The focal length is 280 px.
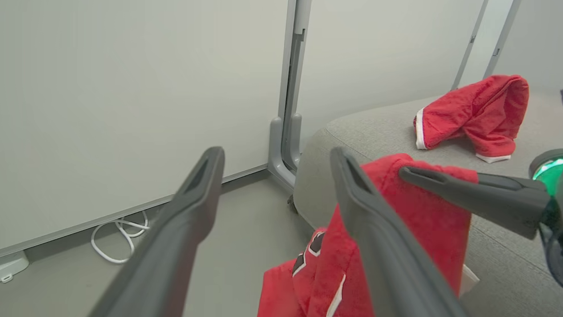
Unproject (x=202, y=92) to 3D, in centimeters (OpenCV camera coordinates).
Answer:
(-19.3, -16.3, 67.3)

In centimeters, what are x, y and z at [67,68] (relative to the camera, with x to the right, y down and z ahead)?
(-39.7, -16.5, 49.7)

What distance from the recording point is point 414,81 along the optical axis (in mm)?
1201

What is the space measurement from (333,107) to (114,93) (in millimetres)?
680

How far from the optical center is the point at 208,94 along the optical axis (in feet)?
2.248

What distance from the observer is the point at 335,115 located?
1.007 meters

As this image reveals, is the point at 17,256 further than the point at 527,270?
Yes

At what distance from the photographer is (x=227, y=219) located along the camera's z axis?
2.671 feet

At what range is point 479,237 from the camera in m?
0.366

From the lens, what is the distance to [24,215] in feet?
1.897

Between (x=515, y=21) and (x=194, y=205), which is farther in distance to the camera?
(x=515, y=21)

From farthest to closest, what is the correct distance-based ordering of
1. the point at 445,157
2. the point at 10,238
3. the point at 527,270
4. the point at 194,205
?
the point at 10,238 > the point at 445,157 > the point at 527,270 > the point at 194,205

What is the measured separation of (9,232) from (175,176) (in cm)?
35.2

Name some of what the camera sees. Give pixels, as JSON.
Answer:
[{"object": "hanging garment", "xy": [423, 235]}]

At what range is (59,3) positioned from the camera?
0.441m

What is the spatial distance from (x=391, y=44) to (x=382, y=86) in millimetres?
163

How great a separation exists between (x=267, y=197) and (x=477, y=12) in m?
1.301

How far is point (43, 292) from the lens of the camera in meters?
0.597
